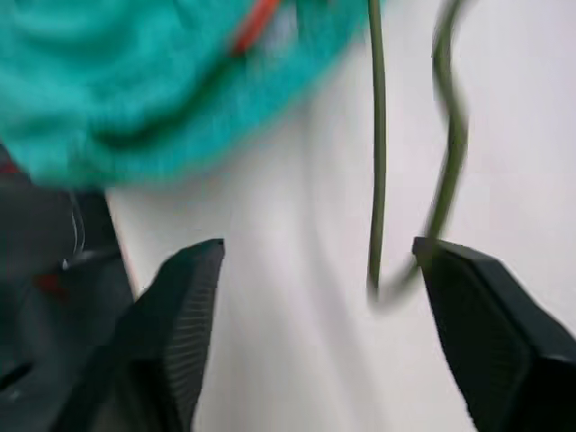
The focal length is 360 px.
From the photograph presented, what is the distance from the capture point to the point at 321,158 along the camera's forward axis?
19.5 cm

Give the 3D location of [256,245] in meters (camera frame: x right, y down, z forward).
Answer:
(-0.014, 0.015, 0.184)

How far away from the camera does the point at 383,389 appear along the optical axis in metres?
0.201

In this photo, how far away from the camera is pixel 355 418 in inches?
7.75

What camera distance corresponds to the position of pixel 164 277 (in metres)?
0.073

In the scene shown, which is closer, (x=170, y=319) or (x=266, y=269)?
(x=170, y=319)

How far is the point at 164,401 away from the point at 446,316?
6.4 centimetres

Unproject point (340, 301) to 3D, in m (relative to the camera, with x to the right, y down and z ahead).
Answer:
(0.032, 0.048, 0.200)

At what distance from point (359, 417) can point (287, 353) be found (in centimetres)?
5.7

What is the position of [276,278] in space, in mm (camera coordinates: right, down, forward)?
(-3, 33, 188)

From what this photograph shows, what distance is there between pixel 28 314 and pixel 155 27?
0.888 metres

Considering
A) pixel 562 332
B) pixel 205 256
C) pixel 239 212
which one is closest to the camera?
pixel 562 332

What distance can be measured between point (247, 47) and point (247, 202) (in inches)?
2.94

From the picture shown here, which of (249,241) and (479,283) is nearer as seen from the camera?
(479,283)

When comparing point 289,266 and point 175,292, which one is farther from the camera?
point 289,266

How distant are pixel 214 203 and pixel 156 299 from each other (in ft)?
0.364

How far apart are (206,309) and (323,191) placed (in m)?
0.128

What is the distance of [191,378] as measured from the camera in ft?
0.224

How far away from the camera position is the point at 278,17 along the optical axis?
0.569 feet

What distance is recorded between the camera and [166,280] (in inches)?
2.84

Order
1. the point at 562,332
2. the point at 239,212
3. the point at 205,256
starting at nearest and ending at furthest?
the point at 562,332 → the point at 205,256 → the point at 239,212

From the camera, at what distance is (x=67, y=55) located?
0.151 m

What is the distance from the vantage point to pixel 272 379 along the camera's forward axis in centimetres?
18.5
